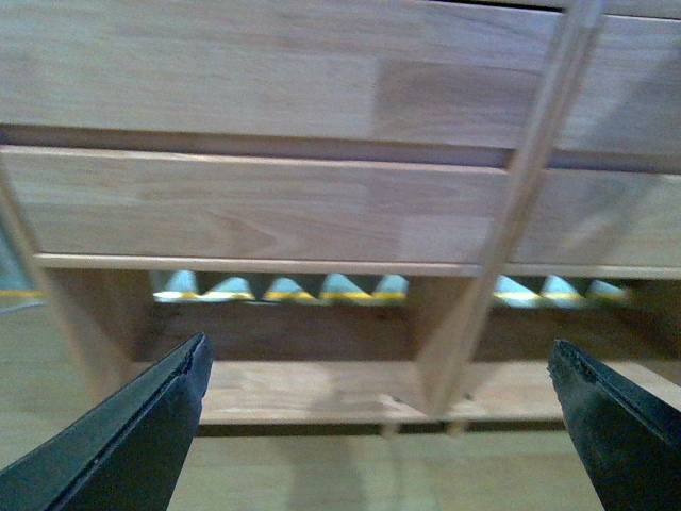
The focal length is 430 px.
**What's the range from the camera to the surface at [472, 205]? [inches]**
19.3 inches

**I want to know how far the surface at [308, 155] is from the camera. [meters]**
0.450 meters

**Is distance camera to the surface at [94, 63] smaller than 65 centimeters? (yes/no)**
yes

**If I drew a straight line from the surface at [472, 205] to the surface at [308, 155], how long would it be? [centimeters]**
19.7 centimeters

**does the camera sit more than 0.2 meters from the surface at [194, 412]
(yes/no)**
no

